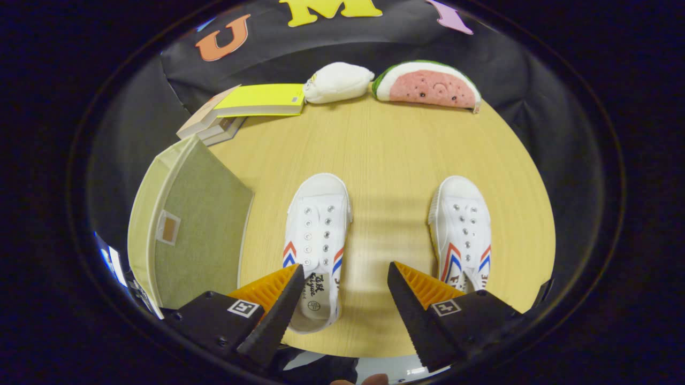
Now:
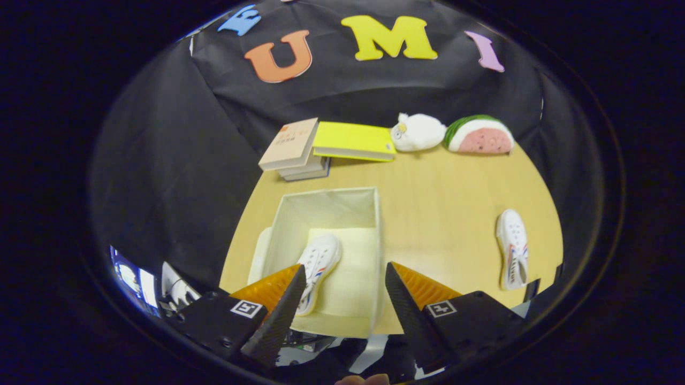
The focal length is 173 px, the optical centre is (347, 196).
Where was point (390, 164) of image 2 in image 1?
[296, 118]
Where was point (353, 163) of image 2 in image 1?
[260, 122]
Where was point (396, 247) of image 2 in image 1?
[255, 219]
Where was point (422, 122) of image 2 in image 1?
[339, 68]
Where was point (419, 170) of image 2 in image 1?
[327, 123]
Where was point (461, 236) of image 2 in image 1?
[353, 214]
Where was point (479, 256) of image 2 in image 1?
[383, 256]
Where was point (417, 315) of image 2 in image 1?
on the gripper
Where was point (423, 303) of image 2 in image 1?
on the gripper
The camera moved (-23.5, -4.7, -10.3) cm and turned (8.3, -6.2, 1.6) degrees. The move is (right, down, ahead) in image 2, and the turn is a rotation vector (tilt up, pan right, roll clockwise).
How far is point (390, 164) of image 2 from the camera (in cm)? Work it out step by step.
In image 1: (296, 118)
Lens distortion: too large to triangulate
Depth by eye ≈ 54.8 cm
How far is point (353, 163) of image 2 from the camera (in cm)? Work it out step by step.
In image 1: (260, 122)
Lens distortion: too large to triangulate
Depth by eye ≈ 58.8 cm
